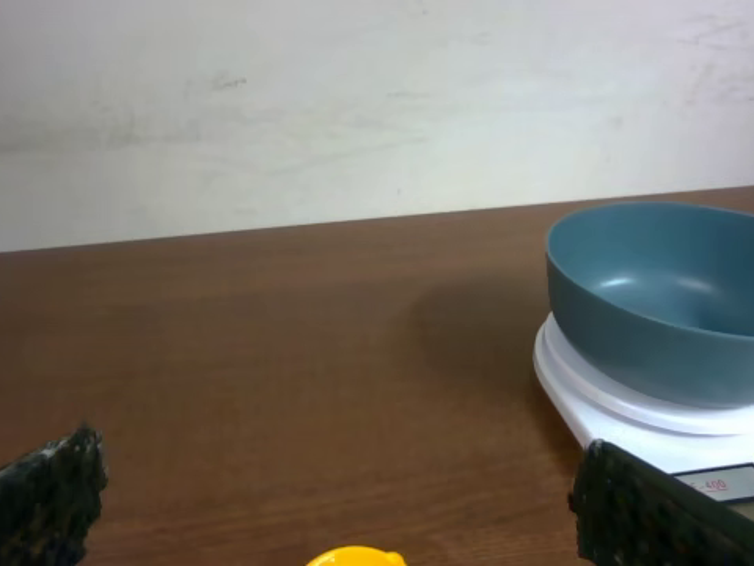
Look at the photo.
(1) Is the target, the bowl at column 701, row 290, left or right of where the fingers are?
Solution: Right
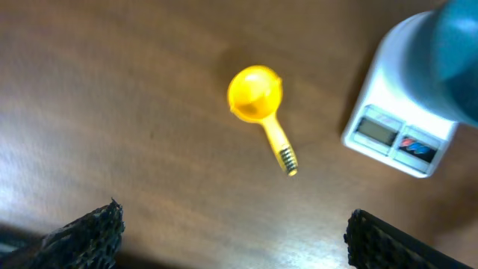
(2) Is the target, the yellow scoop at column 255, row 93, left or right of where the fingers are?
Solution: Right
